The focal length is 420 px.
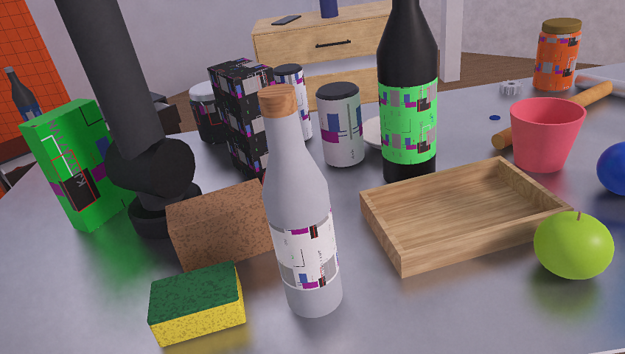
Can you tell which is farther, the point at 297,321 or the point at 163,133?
the point at 163,133

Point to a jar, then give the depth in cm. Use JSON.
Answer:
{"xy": [556, 54], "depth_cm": 75.7}

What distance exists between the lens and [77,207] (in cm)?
58.5

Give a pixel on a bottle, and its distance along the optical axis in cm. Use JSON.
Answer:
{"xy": [298, 209], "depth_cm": 35.6}

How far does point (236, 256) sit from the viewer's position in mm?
508

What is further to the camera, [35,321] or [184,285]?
[35,321]

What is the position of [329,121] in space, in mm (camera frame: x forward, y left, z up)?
(625, -26, 83)

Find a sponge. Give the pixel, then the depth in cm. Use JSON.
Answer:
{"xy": [195, 304], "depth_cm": 41.0}

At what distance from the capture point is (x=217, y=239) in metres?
0.487

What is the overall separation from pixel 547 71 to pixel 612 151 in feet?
1.090

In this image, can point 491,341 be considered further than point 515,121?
No

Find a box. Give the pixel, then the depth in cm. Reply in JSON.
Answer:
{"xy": [77, 162], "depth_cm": 57.6}

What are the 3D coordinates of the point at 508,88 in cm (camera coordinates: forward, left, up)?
(81.1, -37.7, 17.0)

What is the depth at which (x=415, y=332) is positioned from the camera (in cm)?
39.6

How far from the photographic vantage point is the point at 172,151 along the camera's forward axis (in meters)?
0.542

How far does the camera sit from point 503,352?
0.366 metres

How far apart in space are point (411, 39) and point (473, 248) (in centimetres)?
25.0

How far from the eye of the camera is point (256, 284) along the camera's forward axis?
1.566 feet

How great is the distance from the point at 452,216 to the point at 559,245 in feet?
0.464

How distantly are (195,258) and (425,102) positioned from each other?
0.339 m

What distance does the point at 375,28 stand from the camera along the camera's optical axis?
5.956 feet
